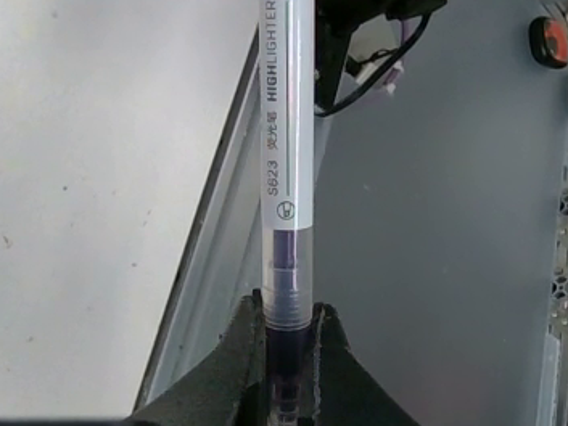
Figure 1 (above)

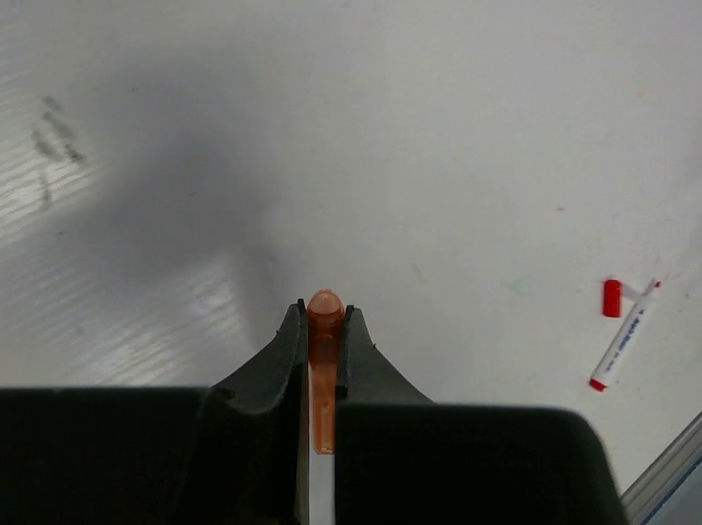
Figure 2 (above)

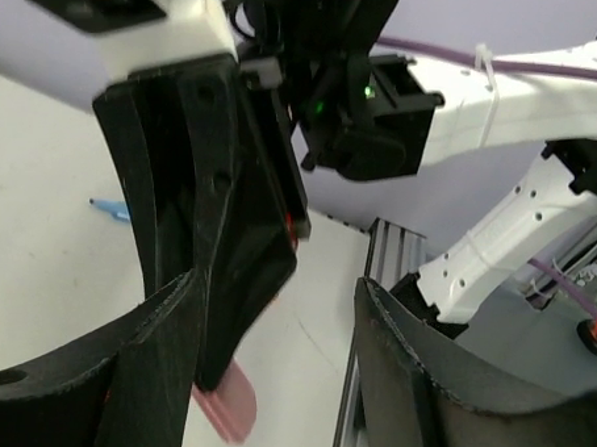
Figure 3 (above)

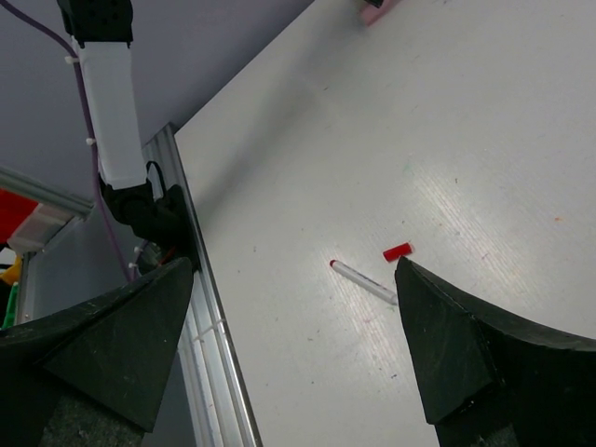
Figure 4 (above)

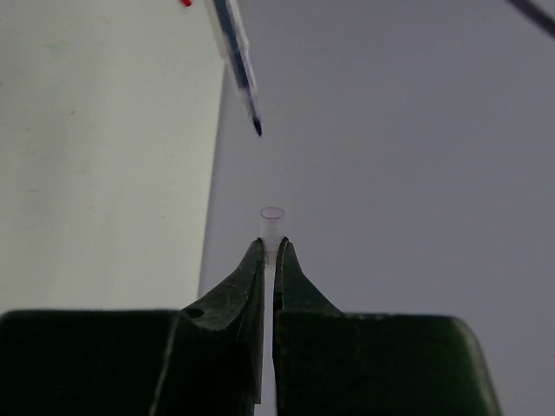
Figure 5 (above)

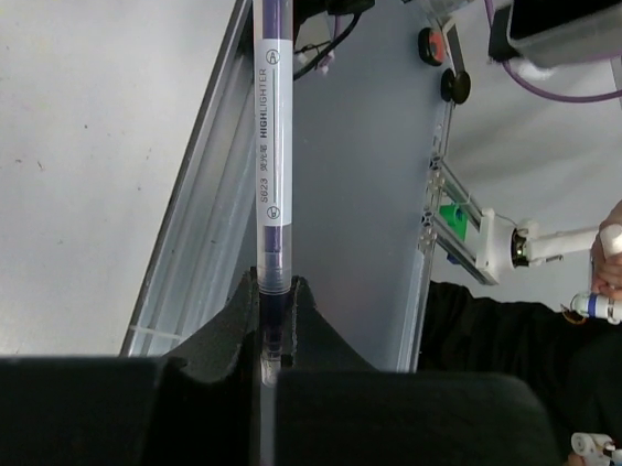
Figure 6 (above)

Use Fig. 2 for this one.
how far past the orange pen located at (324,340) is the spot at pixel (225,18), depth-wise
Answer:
It's 72mm deeper.
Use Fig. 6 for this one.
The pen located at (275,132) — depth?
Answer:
112mm, roughly.
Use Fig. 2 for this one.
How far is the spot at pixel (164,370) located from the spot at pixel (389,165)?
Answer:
Roughly 155mm in a straight line.
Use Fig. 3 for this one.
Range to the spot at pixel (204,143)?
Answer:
Around 202mm.
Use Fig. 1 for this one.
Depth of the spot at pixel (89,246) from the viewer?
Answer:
Looks like 402mm.
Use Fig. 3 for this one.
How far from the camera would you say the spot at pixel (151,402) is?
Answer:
It's 99mm away.
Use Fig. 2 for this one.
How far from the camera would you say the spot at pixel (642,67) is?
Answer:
Roughly 307mm from the viewpoint.
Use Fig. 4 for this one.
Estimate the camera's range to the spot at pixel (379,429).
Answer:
Depth: 365mm.
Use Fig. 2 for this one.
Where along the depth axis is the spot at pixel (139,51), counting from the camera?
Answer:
170mm, roughly.
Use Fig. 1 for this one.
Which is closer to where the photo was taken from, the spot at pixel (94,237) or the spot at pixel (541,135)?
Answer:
It's the spot at pixel (94,237).
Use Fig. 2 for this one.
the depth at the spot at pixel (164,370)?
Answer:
Somewhere near 205mm.
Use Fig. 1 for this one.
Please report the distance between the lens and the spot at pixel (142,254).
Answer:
The spot at pixel (142,254) sits about 425mm away.
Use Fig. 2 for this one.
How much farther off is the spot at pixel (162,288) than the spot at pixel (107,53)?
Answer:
The spot at pixel (162,288) sits 30mm further back.
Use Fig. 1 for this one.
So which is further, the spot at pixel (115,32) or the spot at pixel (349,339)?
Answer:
The spot at pixel (349,339) is the more distant one.
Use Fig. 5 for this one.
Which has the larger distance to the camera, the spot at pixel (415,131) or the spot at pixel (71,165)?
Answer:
Looks like the spot at pixel (415,131).
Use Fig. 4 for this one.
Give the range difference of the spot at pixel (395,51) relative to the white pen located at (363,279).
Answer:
That's about 111mm.
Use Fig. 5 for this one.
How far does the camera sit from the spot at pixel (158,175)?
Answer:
Looks like 522mm.
